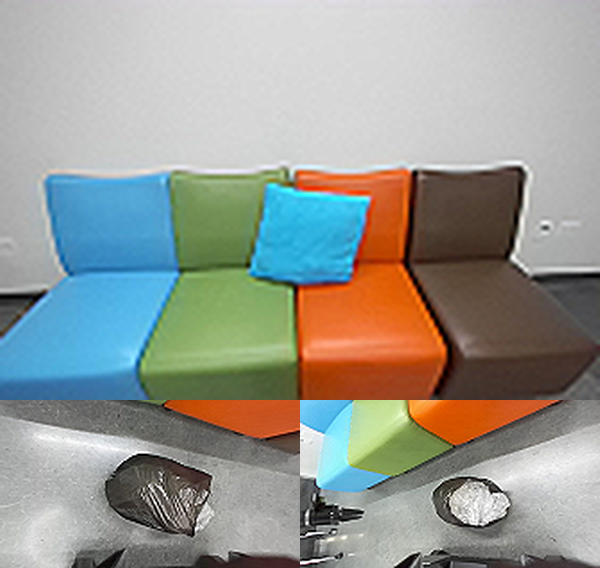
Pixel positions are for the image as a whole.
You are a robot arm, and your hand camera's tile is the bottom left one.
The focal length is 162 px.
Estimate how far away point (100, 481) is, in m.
0.642
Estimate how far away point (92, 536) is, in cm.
62.7
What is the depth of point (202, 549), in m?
0.841
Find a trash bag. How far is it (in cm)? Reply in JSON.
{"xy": [149, 495], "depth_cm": 48.5}
